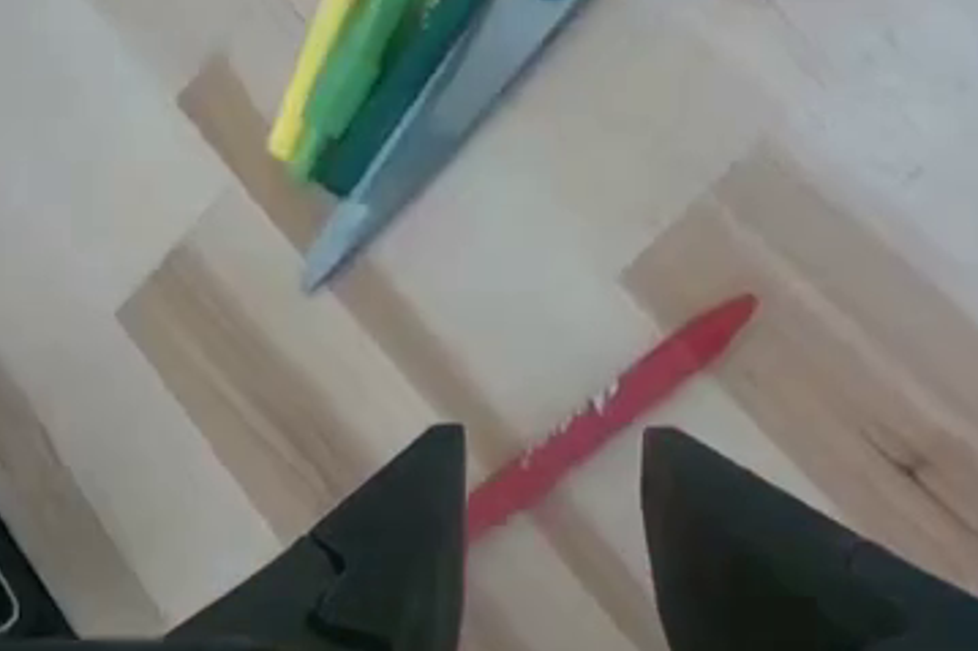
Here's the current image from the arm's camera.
### How far should the end effector advance along its axis to be level with the red marker near column 518, row 483?
(A) 26 mm
(B) 48 mm
(B) 48 mm

### In the tool frame, what is the left/right and up/down move toward the red marker near column 518, row 483?
(A) 2 mm to the left; 34 mm up
(B) 2 mm to the left; 34 mm down
(B) 2 mm to the left; 34 mm down

